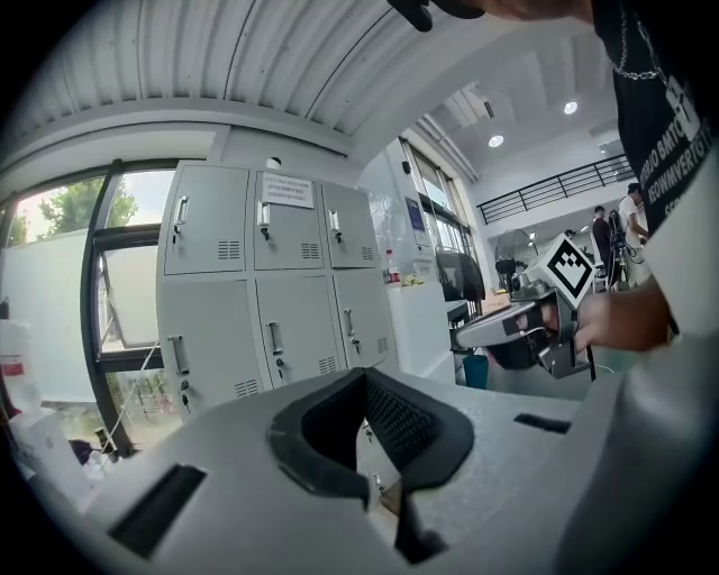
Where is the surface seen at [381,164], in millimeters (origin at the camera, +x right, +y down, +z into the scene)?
(261, -1537, 1857)

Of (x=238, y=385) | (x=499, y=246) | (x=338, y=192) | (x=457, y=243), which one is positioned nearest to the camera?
(x=238, y=385)

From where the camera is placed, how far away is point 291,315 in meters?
0.56

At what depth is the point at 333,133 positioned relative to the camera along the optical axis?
1291mm

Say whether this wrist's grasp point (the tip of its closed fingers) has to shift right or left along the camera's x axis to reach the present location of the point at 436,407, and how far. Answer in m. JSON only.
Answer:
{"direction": "right", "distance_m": 0.022}

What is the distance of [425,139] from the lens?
331.0 centimetres

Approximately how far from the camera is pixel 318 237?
677 millimetres

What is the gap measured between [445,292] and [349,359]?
1.85 m

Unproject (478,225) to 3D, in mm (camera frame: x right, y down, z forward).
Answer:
(3651, -1915, 4504)

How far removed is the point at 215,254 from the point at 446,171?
6.15 metres

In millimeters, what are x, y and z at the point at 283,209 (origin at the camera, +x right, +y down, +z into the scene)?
(-303, -304, 601)

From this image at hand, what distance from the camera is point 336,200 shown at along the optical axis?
0.77m

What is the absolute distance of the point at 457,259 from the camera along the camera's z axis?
2.06m

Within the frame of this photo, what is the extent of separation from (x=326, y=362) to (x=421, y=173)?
4.26 m

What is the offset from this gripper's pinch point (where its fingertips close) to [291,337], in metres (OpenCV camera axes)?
(-0.246, 0.122, 0.438)

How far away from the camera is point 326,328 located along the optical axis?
24.89 inches

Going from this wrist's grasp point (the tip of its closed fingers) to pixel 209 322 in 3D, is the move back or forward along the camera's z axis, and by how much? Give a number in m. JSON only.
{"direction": "forward", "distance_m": 0.277}

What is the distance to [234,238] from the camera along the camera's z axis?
48.1cm

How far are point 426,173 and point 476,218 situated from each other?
2.40m

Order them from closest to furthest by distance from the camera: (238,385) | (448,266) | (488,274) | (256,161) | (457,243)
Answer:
(238,385) → (256,161) → (448,266) → (457,243) → (488,274)

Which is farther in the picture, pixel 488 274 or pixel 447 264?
pixel 488 274

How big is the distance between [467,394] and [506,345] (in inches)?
7.53

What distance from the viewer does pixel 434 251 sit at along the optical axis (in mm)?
2241

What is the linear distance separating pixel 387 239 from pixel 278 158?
29.77 inches

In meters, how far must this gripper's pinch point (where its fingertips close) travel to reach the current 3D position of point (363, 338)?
0.64

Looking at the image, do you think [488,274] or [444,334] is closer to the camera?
[444,334]
